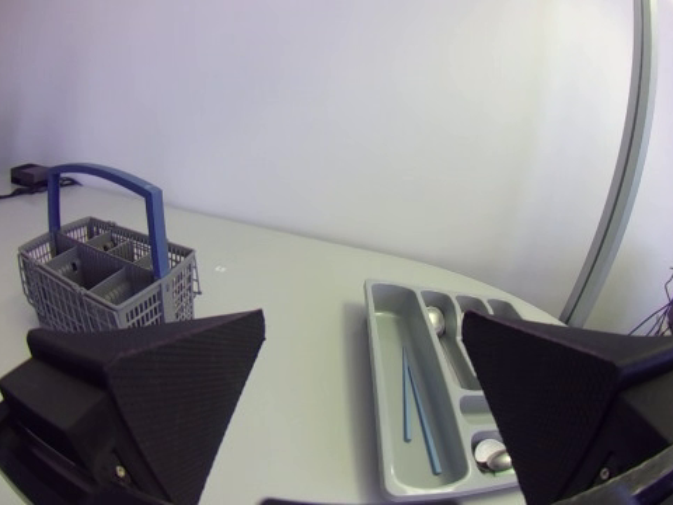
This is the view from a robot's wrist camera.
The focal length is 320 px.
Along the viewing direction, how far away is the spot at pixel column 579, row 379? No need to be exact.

4 cm.

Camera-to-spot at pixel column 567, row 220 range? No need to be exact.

74 cm.

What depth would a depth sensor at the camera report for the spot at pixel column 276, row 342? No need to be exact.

42 cm.

